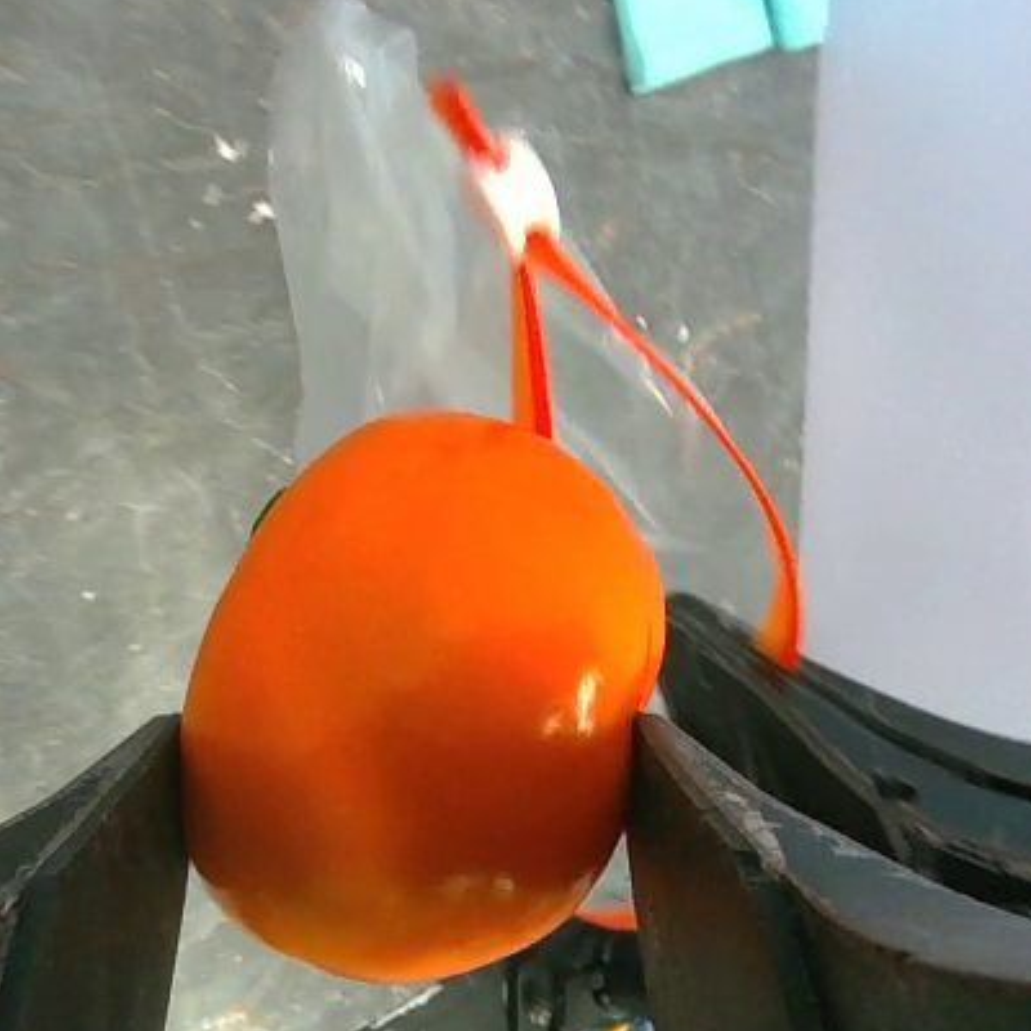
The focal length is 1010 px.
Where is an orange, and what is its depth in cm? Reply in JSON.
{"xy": [426, 666], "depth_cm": 12.0}
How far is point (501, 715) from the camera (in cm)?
12.1
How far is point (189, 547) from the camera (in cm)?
36.3
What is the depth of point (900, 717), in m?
0.224
